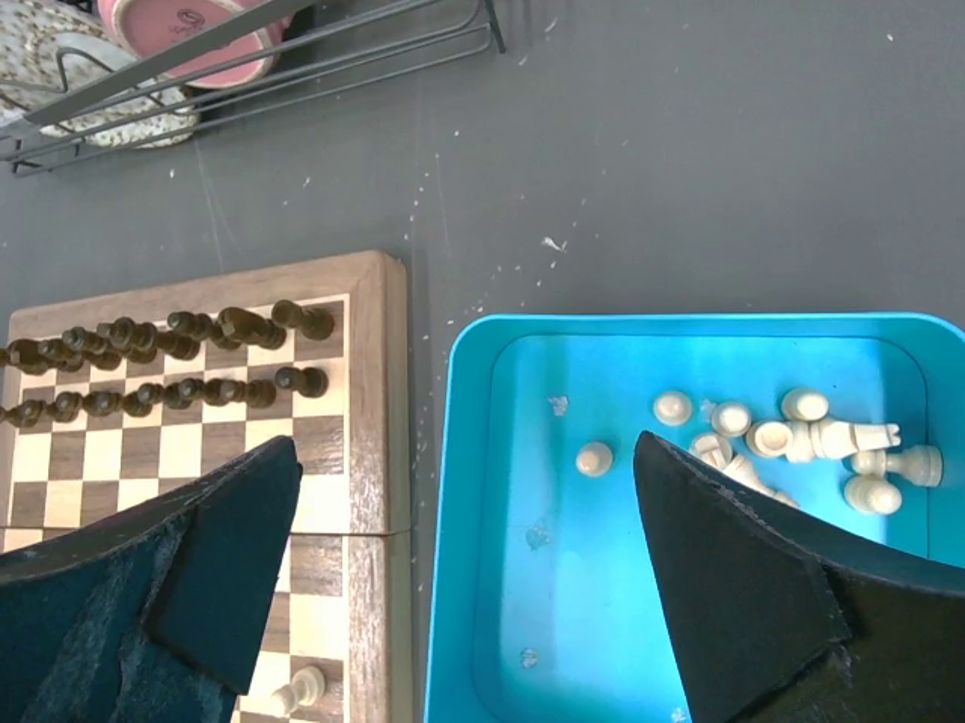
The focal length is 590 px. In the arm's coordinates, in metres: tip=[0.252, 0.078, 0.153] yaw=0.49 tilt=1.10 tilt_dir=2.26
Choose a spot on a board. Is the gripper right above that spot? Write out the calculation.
Board: at (340, 616)
Spot straight below the gripper: (577, 462)
Error right in the picture ≈ -0.112 m
Error up in the picture ≈ -0.074 m
Picture right, in the arm's axes = (cos(yaw), sin(yaw)) = (cos(0.49), sin(0.49)) = (0.882, 0.471)
Picture up, in the arm's axes = (-sin(yaw), cos(yaw)) = (-0.471, 0.882)
Move = error right × picture right + error up × picture up = -0.112 × (0.882, 0.471) + (-0.074) × (-0.471, 0.882) = (-0.064, -0.118) m
Target = tip + move = (0.252, 0.078) + (-0.064, -0.118) = (0.188, -0.040) m
Length of the move = √((-0.064)² + (-0.118)²) = 0.134 m
Lined up (within 0.02 m)? 0.134 ≥ 0.02, so no
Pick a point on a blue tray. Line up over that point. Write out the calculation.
Blue tray: at (548, 616)
Spot straight below the gripper: (577, 462)
Error right in the picture ≈ -0.016 m
Error up in the picture ≈ -0.071 m
Picture right, in the arm's axes = (cos(yaw), sin(yaw)) = (cos(0.49), sin(0.49)) = (0.882, 0.471)
Picture up, in the arm's axes = (-sin(yaw), cos(yaw)) = (-0.471, 0.882)
Move = error right × picture right + error up × picture up = -0.016 × (0.882, 0.471) + (-0.071) × (-0.471, 0.882) = (0.019, -0.070) m
Target = tip + move = (0.252, 0.078) + (0.019, -0.070) = (0.271, 0.008) m
Length of the move = √(0.019² + (-0.070)²) = 0.073 m
Lined up already (within 0.02 m)? 0.073 ≥ 0.02, so no
